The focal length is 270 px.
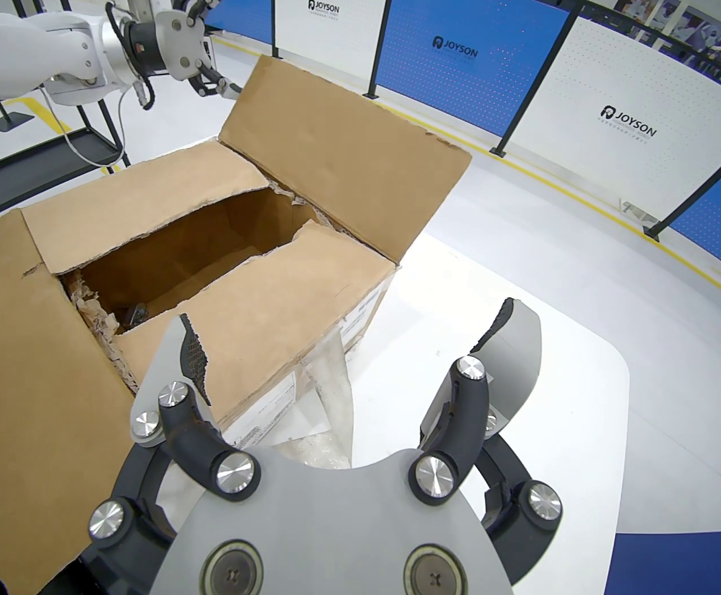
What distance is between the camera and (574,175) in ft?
7.704

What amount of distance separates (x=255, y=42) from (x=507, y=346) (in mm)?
4406

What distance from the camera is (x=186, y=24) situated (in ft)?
0.986

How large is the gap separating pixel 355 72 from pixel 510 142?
5.456ft

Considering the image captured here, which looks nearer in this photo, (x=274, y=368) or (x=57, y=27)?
(x=274, y=368)

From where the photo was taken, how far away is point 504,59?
210.4 centimetres

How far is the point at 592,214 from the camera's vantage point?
2227 millimetres

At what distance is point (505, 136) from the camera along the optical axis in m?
2.422

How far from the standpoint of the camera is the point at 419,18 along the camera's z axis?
2.183 metres

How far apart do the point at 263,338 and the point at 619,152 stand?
3.009 m

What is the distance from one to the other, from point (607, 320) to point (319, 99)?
190.0 cm

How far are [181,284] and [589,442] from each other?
0.627 metres

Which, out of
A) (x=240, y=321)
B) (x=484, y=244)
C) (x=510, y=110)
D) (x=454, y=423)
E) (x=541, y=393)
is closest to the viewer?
(x=454, y=423)

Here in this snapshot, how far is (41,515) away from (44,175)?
138.6 cm

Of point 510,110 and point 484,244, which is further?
point 510,110

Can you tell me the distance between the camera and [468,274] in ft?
1.741

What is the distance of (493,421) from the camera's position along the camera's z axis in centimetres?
7.9

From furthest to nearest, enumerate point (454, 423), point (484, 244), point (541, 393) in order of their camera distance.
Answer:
point (484, 244), point (541, 393), point (454, 423)

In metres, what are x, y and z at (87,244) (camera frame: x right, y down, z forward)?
(-0.242, -0.047, 0.224)

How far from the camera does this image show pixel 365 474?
0.060 meters

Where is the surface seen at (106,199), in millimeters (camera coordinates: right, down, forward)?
(-258, -98, 258)

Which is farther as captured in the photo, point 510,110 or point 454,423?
point 510,110

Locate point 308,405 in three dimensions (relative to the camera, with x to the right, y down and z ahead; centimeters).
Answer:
(-6.9, 13.5, 34.1)
